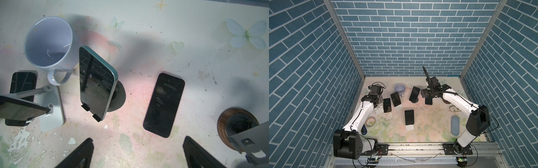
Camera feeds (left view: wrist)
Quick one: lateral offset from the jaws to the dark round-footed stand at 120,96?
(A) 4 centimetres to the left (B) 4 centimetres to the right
A

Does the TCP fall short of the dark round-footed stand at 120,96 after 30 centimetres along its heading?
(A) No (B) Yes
A

